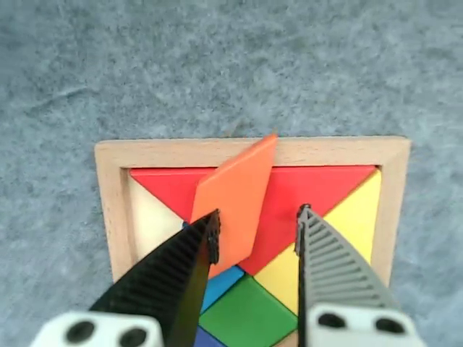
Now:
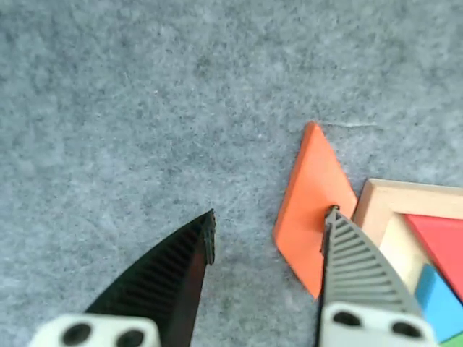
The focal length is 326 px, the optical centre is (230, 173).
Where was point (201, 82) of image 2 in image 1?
out of view
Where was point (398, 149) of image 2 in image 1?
[121, 109]
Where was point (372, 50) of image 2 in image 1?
[61, 21]
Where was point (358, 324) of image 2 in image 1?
on the gripper
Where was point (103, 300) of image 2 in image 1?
on the gripper
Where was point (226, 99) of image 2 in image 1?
out of view
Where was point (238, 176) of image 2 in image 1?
out of view
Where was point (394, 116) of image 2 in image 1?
[103, 78]
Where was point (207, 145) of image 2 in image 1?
out of view
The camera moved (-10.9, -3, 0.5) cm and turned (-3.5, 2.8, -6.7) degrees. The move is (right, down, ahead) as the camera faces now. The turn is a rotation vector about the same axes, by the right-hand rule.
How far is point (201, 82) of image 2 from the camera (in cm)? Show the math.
Same point in image 1: out of view, so can't triangulate
Depth by eye: about 11.4 cm
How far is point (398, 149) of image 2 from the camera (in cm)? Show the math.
Same point in image 1: (121, 109)
Lens distortion: small
Corrected for the turn = (121, 109) rotated by (3.5, -2.8, 6.7) degrees = (111, 73)
Shift in x = 111 - 398 = -287 px
Pixels from centre = 111 - 230 = -119 px
Depth = (focal length * move right - pixels from centre * move ahead) / shift = (326 * (-10.9) - (-119) * 0.5) / (-287) = (-3553.4 - (-59.5)) / (-287) = -3493.9 / (-287) = 12.2 cm
